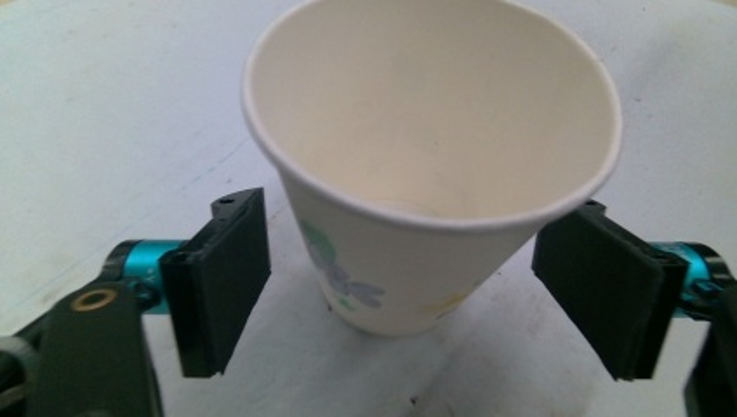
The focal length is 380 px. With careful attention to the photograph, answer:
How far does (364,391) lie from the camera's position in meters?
0.11

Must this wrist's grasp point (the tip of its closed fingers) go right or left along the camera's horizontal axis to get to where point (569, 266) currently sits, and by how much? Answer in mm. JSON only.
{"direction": "right", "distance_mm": 38}

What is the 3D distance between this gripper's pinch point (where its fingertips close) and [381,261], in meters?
0.05

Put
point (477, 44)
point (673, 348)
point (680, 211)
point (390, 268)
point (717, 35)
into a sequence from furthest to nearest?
point (717, 35), point (680, 211), point (673, 348), point (477, 44), point (390, 268)

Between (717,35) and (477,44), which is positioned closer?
(477,44)

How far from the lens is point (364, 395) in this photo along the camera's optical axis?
112 millimetres

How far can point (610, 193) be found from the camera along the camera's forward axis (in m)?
0.16

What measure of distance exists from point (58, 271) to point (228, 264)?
95 millimetres

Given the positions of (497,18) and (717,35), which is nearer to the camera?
(497,18)

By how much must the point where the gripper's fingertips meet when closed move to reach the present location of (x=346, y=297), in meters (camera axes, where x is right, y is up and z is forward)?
(-0.015, -0.015, -0.018)

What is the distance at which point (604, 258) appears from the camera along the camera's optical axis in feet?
0.25

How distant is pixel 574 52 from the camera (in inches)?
3.08

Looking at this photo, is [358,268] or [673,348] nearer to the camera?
[358,268]

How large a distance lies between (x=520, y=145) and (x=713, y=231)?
0.12 metres

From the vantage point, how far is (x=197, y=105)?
185 millimetres

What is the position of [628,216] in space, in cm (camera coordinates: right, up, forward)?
(10.9, -0.3, 15.7)

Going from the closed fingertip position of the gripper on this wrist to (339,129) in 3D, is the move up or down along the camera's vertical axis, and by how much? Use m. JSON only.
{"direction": "up", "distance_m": 0.030}

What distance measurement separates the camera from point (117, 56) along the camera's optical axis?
0.673ft

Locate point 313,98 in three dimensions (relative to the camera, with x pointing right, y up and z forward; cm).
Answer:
(-1.4, 2.7, 9.3)

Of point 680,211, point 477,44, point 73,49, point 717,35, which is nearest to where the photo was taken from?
point 477,44

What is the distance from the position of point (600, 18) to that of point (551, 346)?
0.812ft

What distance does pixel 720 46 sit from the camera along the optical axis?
0.815 ft

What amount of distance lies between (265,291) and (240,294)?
0.05m

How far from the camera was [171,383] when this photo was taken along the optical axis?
111mm

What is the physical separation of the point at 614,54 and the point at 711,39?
0.269 feet

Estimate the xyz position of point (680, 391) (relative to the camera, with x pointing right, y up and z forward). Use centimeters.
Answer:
(9.7, -5.7, 11.7)
